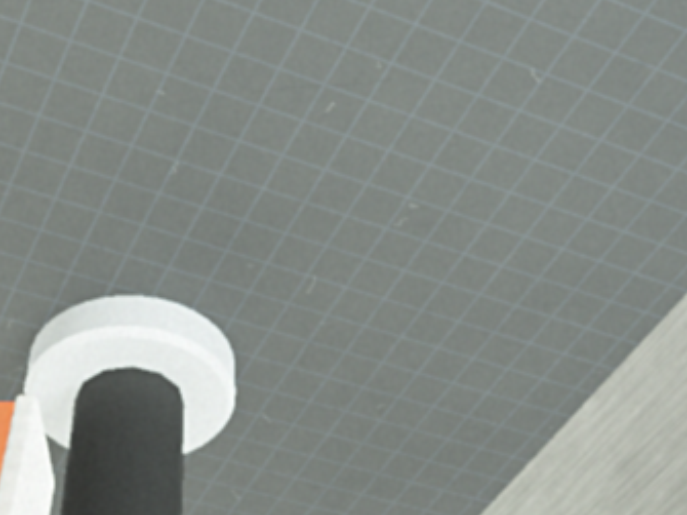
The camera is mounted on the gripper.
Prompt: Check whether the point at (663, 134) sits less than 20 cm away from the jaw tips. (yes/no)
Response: No

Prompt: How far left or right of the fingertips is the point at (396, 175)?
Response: Right: 3.5 cm

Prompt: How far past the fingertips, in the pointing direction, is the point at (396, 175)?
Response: 28.4 cm

